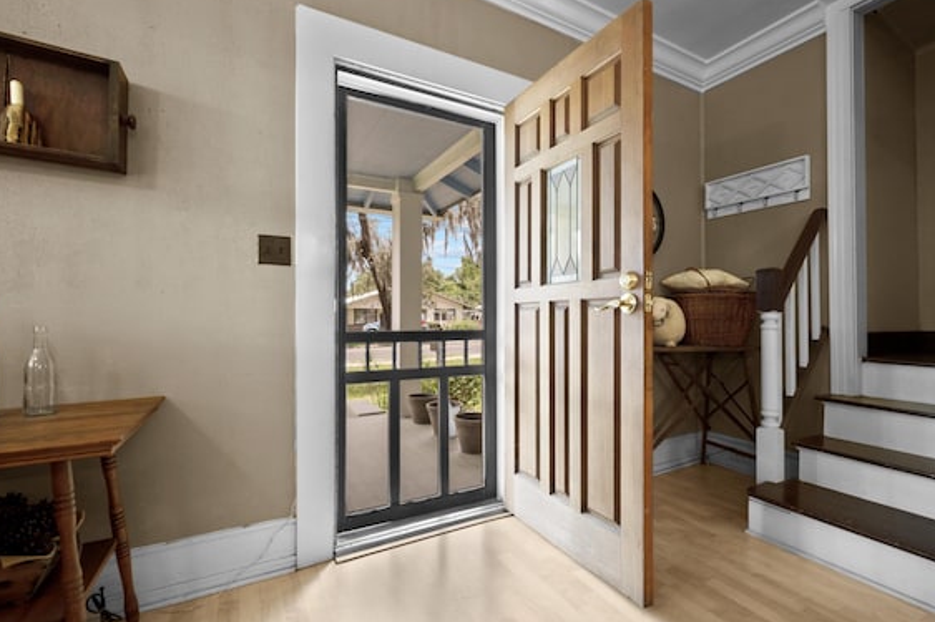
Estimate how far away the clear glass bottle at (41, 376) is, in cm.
132.5
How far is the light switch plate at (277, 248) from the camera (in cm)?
177.5
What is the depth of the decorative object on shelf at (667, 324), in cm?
249.4
